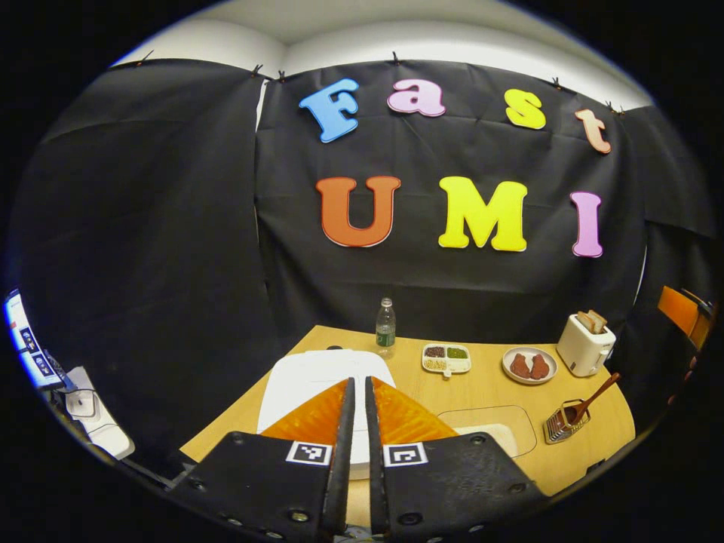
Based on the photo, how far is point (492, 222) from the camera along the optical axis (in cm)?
76.1

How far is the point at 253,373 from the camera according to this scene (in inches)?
36.02

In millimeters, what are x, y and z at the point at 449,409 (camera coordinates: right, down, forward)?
(195, 357, 436)

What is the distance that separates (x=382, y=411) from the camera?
0.098m

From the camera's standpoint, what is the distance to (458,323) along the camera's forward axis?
34.13 inches

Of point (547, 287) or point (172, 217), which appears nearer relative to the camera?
point (172, 217)

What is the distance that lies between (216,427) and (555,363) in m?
0.910

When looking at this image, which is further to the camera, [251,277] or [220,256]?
[251,277]

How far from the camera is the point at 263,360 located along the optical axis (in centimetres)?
96.8

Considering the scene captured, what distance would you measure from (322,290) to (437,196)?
23.83 inches

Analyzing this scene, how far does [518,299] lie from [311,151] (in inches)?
41.71

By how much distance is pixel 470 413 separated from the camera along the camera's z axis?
411mm

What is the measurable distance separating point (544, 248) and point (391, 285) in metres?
0.627

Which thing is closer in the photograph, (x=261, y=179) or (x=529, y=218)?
(x=529, y=218)

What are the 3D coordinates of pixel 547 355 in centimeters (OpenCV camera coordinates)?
(58.0, 30.0, 54.7)

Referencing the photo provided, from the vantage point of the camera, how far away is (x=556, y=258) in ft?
2.345

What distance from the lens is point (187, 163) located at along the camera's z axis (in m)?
0.587
